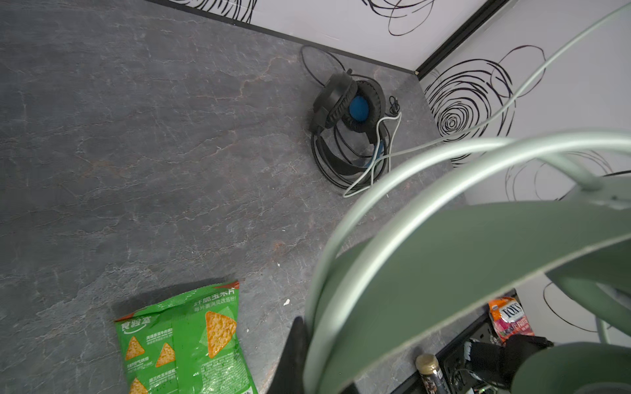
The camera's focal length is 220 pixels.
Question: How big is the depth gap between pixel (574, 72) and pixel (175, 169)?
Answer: 195 mm

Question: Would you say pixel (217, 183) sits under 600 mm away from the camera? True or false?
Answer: true

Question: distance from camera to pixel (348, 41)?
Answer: 615 mm

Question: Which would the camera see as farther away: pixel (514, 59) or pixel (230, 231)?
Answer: pixel (514, 59)

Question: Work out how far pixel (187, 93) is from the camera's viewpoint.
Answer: 364 mm

